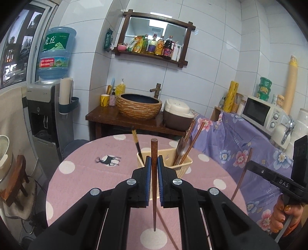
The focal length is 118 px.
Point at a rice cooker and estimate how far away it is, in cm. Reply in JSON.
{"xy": [179, 115], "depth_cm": 80.9}
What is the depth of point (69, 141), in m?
0.843
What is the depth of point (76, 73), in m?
0.698
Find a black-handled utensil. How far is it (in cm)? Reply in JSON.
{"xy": [137, 146], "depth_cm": 28.7}
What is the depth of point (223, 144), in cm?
99.5
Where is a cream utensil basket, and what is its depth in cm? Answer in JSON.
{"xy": [185, 165], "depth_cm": 29.8}
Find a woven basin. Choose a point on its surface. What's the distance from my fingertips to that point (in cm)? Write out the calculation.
Where the fingertips would meet: pixel (154, 159), depth ≈ 13.1 cm
Woven basin: pixel (139, 106), depth ≈ 82.8 cm
Forward = object depth - fingertip depth = 82.8 - 13.1 = 69.7 cm
Right of the fingertips ≈ -10.4 cm
Down from the fingertips ≈ -19.9 cm
Total distance = √(forward² + right² + down²) = √(69.7² + (-10.4)² + (-19.9)²) = 73.2 cm
